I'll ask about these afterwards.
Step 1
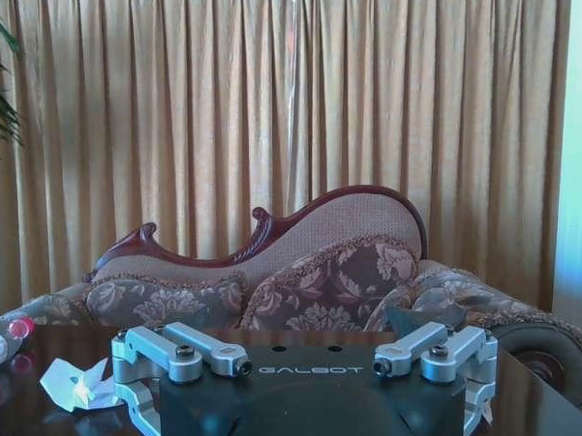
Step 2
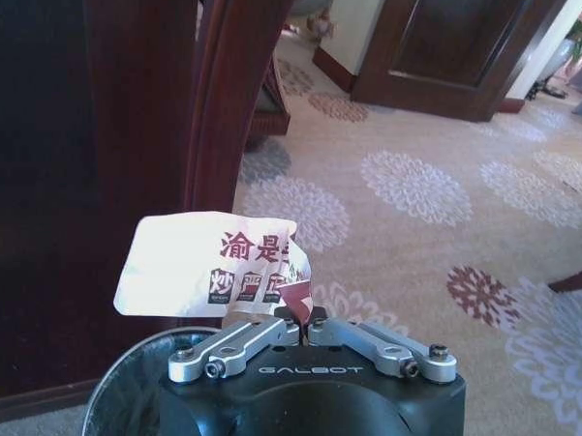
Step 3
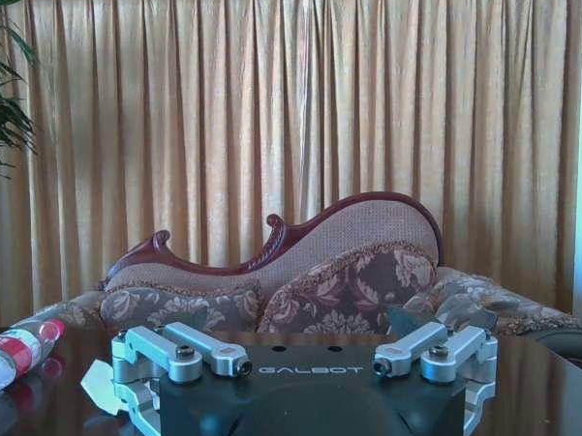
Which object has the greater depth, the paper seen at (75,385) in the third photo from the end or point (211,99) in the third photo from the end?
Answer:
point (211,99) in the third photo from the end
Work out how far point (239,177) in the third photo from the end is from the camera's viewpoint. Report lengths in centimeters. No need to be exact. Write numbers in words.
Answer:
two hundred thirty-nine centimetres
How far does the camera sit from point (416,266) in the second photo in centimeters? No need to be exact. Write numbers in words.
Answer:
one hundred ten centimetres
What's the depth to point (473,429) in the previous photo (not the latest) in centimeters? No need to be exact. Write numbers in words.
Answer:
seventy-six centimetres
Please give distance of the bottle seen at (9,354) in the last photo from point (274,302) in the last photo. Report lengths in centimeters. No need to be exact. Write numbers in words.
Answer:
one hundred seventeen centimetres
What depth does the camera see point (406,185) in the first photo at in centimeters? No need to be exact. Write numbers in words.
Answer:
two hundred forty-four centimetres
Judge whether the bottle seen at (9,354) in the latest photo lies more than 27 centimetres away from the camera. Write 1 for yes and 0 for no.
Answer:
1
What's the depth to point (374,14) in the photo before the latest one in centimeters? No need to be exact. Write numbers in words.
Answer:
one hundred seventy-six centimetres
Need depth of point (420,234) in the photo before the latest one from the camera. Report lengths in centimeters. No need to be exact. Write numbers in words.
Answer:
one hundred twenty-two centimetres
